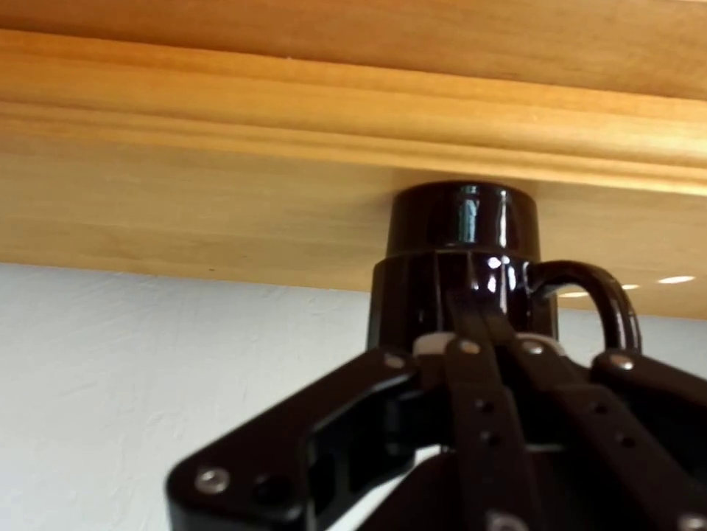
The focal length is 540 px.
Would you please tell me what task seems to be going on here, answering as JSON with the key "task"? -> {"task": "handling a dark mug with a gripper next to a wooden surface"}
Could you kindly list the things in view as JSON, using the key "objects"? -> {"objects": ["dark mug", "black gripper", "wooden surface", "pale wall"]}
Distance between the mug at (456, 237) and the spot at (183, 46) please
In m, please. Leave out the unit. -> 0.120
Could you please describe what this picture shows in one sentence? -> A black gripper is at a glossy, very dark brown mug that is next to a piece of light wood, with a pale wall also in view.
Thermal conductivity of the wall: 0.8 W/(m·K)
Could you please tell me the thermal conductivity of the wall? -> 0.8 W/(m·K)
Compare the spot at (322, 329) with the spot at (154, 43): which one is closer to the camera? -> spot at (154, 43)
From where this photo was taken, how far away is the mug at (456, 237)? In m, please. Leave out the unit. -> 0.188
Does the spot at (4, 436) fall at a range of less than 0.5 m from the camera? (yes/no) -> yes
